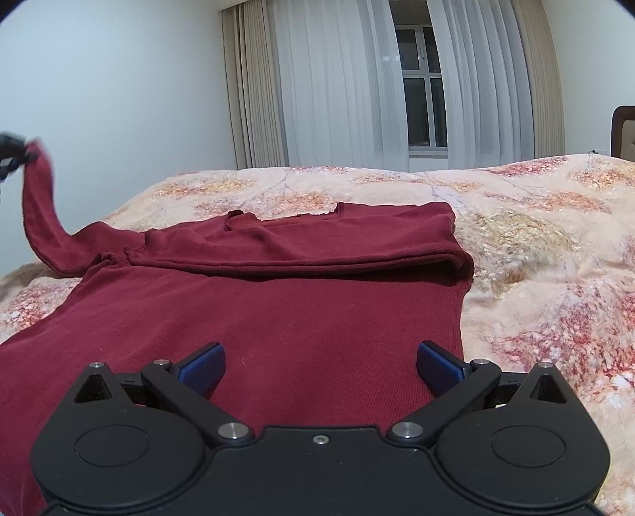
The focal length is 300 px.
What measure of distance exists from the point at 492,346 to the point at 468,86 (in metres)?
2.649

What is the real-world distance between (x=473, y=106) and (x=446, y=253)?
8.320 ft

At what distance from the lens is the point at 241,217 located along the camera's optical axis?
0.425 metres

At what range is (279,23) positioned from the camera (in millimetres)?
2009

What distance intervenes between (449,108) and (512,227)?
2369 mm

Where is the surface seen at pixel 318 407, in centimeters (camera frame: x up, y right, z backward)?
(-5.7, -0.1, -11.7)

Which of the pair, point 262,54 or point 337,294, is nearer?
point 337,294

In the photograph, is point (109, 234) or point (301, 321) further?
point (109, 234)

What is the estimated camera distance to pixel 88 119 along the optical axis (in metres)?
1.114

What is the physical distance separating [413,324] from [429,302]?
3.1 centimetres

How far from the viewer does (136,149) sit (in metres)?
1.516

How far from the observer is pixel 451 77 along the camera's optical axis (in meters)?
1.920

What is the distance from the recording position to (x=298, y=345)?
6.15 inches

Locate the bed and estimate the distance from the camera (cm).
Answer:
[536,246], 23.5 cm

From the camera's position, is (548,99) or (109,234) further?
(548,99)

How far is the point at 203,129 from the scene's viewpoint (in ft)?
6.980

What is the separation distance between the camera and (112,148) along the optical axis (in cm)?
133.3

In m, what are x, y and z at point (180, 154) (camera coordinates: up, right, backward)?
(0.894, -1.057, -1.918)
